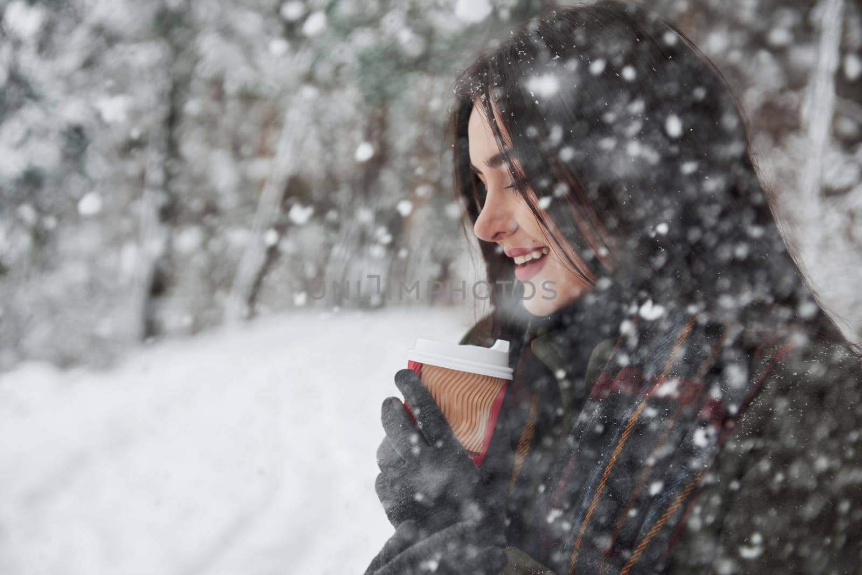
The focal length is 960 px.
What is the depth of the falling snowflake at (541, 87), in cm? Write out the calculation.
Edge pixels: (526, 85), (560, 86)
Real size ≈ 2.5 cm
Size in pixels = √((560 − 526)² + (86 − 85)²) = 34 px
Distance from the camera = focal length × real size / size in pixels = 960 × 2.5 / 34 = 70.6 cm
